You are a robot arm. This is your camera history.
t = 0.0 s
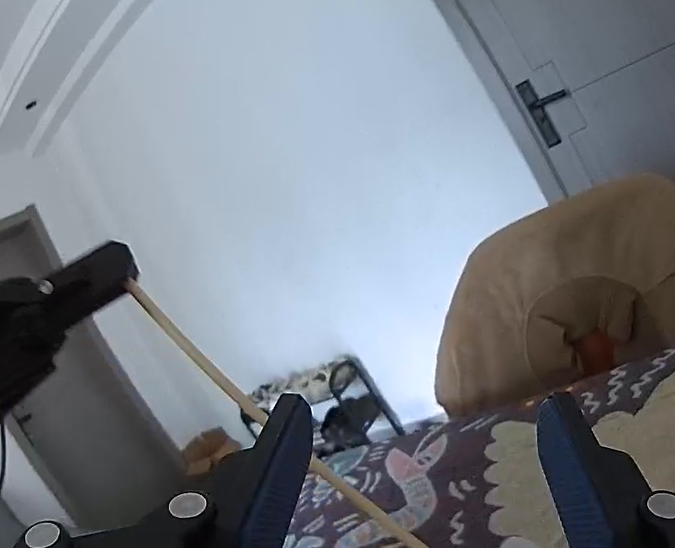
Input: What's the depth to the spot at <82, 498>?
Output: 2.36 m
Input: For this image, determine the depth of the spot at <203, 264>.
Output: 2.42 m
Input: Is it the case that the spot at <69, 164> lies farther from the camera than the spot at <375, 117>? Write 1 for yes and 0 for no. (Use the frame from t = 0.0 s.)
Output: 1
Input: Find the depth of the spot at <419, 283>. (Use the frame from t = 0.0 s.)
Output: 1.95 m
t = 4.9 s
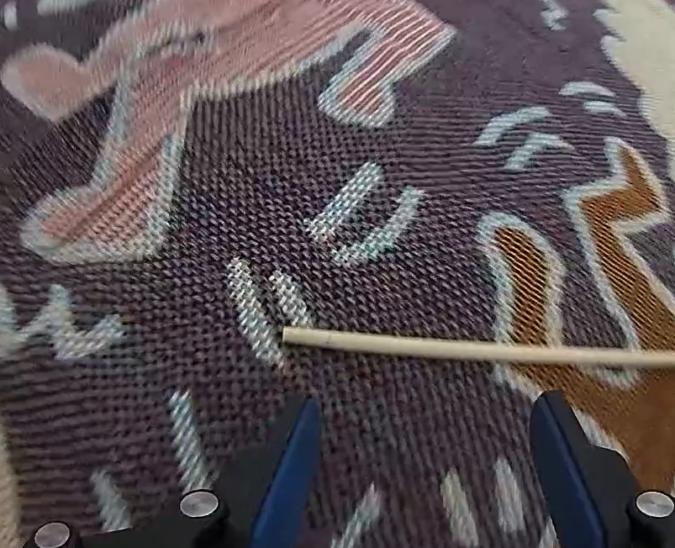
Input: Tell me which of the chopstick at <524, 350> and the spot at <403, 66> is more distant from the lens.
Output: The spot at <403, 66>
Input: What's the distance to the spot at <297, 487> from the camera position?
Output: 0.10 m
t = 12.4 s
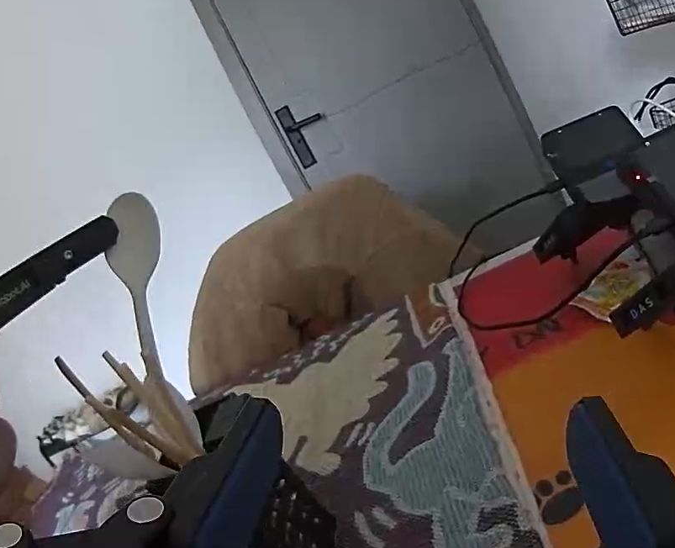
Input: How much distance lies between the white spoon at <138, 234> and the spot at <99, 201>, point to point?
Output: 1.86 m
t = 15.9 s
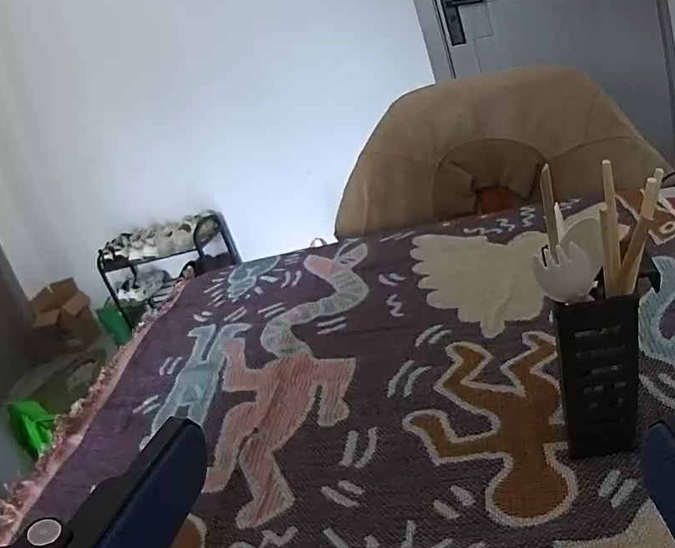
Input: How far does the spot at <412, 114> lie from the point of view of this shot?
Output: 0.87 m
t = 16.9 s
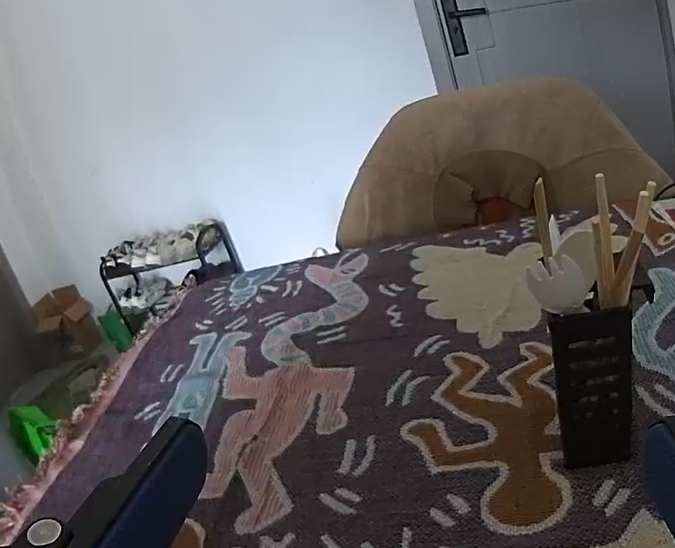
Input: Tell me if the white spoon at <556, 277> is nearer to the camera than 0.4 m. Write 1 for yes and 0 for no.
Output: 1
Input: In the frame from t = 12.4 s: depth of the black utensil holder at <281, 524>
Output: 0.28 m
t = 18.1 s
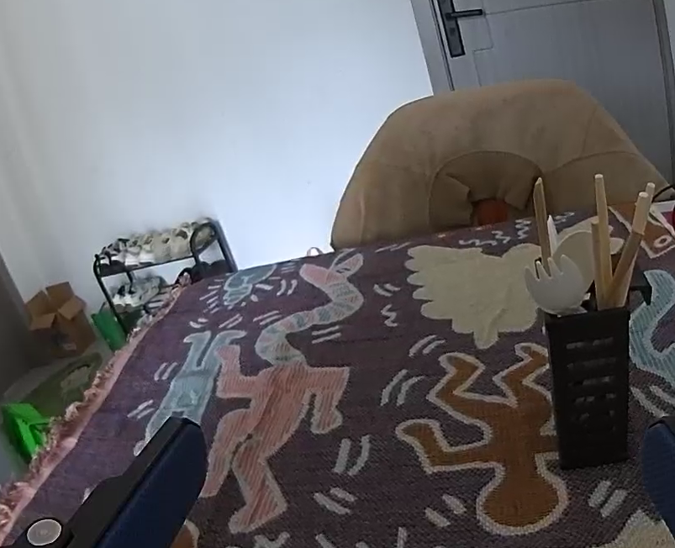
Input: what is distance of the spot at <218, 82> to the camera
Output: 1.92 m
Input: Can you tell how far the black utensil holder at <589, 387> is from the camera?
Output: 0.26 m
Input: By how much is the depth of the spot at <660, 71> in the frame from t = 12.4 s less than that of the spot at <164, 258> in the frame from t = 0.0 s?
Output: 1.81 m
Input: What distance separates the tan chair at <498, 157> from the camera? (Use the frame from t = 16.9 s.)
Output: 0.81 m
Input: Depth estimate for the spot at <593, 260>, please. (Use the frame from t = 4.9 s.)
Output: 0.17 m
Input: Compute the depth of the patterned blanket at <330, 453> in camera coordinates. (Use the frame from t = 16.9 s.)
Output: 0.39 m
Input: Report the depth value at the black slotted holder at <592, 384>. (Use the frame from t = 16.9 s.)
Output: 0.26 m
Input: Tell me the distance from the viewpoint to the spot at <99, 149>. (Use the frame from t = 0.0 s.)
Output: 2.49 m
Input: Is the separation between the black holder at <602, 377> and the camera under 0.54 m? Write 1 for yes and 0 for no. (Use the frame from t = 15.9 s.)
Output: 1
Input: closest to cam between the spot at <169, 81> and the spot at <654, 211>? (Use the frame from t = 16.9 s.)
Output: The spot at <654, 211>
